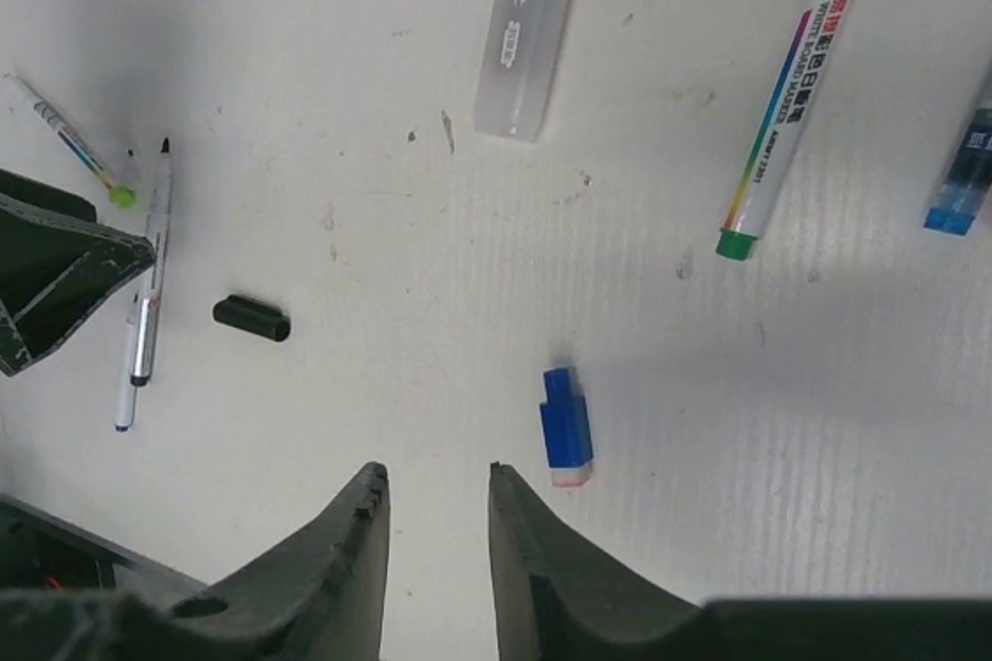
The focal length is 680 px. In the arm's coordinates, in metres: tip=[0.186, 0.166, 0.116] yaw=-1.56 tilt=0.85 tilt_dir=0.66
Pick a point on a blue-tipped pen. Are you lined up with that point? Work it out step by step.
Blue-tipped pen: at (968, 153)
Going straight down, the gripper lands at: (611, 391)
Error right in the picture ≈ 0.087 m
Error up in the picture ≈ 0.070 m
Picture right, in the arm's axes = (cos(yaw), sin(yaw)) = (cos(-1.56), sin(-1.56)) = (0.011, -1.000)
Picture up, in the arm's axes = (-sin(yaw), cos(yaw)) = (1.000, 0.011)
Move = error right * picture right + error up * picture up = 0.087 * (0.011, -1.000) + 0.070 * (1.000, 0.011) = (0.071, -0.086) m
Target = tip + move = (0.186, 0.166) + (0.071, -0.086) = (0.257, 0.080) m
Length of the move = sqrt(0.071^2 + (-0.086)^2) = 0.112 m
Lined up (within 0.02 m)? 0.112 >= 0.02, so no
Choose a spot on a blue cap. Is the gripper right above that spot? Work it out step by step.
Blue cap: at (565, 425)
Going straight down, the gripper lands at: (611, 391)
Error right in the picture ≈ -0.011 m
Error up in the picture ≈ -0.012 m
Picture right, in the arm's axes = (cos(yaw), sin(yaw)) = (cos(-1.56), sin(-1.56)) = (0.011, -1.000)
Picture up, in the arm's axes = (-sin(yaw), cos(yaw)) = (1.000, 0.011)
Move = error right * picture right + error up * picture up = -0.011 * (0.011, -1.000) + (-0.012) * (1.000, 0.011) = (-0.012, 0.011) m
Target = tip + move = (0.186, 0.166) + (-0.012, 0.011) = (0.174, 0.177) m
Length of the move = sqrt((-0.012)^2 + 0.011^2) = 0.016 m
Lined up (within 0.02 m)? 0.016 < 0.02, so yes
